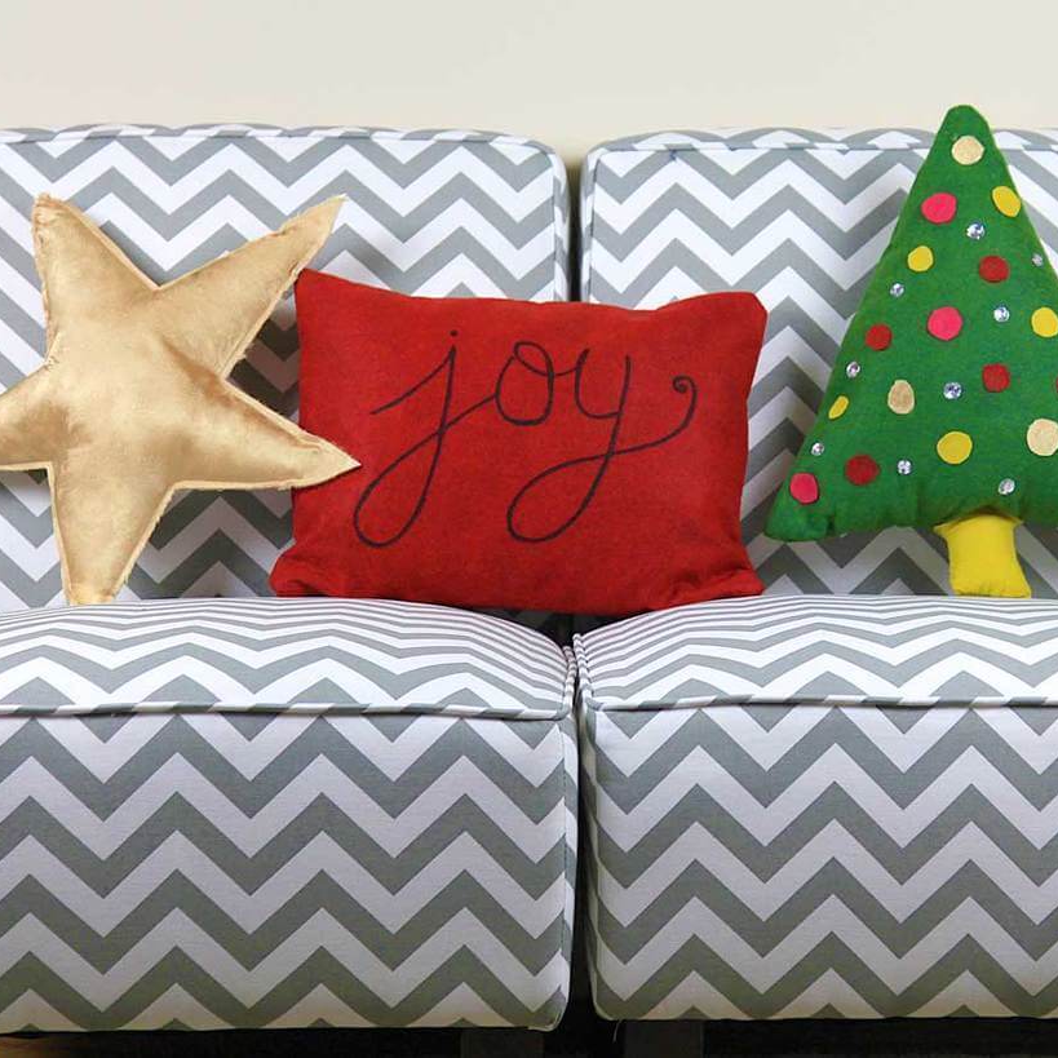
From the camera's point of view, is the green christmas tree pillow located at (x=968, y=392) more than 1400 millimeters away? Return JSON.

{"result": true}

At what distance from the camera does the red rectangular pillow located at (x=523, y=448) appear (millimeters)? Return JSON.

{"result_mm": 1953}

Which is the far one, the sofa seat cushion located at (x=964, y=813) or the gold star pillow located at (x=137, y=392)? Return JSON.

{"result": "gold star pillow"}

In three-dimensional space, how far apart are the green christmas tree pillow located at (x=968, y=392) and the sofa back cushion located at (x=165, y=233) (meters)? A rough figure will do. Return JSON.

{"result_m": 0.71}

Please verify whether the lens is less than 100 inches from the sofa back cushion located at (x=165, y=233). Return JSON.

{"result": true}

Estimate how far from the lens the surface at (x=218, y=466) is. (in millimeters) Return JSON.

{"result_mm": 2000}

